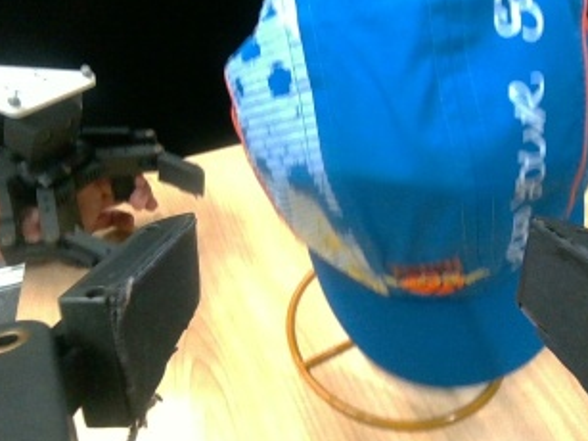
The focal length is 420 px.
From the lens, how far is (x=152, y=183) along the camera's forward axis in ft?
1.554

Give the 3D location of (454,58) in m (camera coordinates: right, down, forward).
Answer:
(0.051, -0.052, 0.129)

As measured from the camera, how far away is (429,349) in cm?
23.3

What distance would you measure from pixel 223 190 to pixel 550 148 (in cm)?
35.8

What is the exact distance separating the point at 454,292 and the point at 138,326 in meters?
0.164

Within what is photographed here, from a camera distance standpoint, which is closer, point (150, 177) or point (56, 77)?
point (56, 77)

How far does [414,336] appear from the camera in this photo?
23.2 cm

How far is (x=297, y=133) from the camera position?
0.151 meters

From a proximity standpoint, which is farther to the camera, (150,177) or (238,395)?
(150,177)

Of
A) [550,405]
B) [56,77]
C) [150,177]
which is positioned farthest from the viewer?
[150,177]

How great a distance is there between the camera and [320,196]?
0.159 m

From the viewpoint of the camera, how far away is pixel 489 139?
0.432 feet

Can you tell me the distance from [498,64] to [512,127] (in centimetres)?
2.0

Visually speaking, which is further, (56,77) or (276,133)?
(56,77)

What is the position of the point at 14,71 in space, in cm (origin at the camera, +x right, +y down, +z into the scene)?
(-18.0, -9.6, 27.8)

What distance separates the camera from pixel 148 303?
0.074 meters

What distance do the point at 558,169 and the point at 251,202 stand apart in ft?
1.064

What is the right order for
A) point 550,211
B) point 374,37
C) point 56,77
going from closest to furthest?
point 374,37 → point 550,211 → point 56,77

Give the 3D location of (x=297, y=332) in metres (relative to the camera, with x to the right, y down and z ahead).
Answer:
(0.003, 0.082, 0.305)

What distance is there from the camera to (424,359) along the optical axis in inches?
9.36

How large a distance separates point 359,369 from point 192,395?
0.364 ft

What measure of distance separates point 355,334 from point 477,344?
0.072 meters

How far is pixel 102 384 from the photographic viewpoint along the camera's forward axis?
70 millimetres
